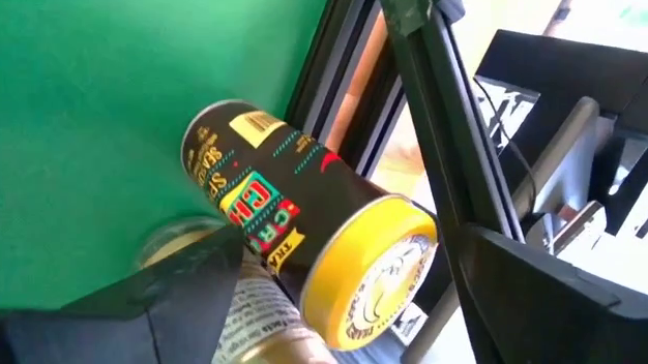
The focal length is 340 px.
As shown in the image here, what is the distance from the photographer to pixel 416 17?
128mm

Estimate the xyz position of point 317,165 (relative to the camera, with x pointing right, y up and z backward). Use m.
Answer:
(-0.002, 0.006, -0.117)

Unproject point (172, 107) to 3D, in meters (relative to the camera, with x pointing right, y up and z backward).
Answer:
(-0.066, 0.033, -0.145)

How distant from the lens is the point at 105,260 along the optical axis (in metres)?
0.164

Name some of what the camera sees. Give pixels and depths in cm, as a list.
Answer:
- yellow-lidded jar (303, 217): 10.6 cm
- white label (265, 316): 13.6 cm

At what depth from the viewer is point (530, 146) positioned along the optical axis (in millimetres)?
377

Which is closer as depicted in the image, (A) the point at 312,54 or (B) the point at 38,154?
(B) the point at 38,154

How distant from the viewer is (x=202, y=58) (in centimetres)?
14.2

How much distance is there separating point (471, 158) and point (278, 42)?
10.3cm

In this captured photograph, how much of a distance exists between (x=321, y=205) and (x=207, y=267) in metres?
0.040

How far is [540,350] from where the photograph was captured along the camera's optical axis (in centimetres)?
6.9

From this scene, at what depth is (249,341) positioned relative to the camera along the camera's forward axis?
4.98 inches

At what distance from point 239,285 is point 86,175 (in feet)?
0.261

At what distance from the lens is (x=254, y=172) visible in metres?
0.122

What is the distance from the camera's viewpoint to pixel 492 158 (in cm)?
11.3

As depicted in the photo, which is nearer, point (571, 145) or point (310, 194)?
point (310, 194)

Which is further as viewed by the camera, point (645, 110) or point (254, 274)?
point (645, 110)

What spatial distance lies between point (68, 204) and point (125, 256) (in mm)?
41
